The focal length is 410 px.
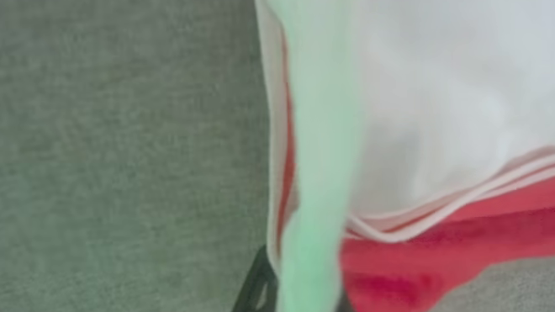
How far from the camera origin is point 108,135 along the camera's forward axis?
0.12 m

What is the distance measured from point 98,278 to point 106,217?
21mm

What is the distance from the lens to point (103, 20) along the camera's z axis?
0.368 feet

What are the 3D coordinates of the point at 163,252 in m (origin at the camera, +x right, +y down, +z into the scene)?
(-0.035, 0.030, 0.129)

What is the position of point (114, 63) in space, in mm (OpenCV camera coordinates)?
(-43, -25, 115)

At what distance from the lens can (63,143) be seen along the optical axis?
117 mm

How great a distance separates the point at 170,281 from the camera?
132 millimetres

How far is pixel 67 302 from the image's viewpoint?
129mm

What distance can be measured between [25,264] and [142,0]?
0.08 m

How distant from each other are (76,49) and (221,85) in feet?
0.13

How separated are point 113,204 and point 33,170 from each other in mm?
23

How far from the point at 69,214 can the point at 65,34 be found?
0.05 m

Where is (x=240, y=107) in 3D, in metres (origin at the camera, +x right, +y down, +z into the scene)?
(-0.010, -0.014, 0.122)

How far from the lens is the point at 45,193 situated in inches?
4.71

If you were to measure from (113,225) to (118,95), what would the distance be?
0.04 meters

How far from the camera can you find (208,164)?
124 millimetres

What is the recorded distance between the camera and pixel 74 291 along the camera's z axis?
128 millimetres

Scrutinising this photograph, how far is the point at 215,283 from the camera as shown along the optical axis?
0.441 feet
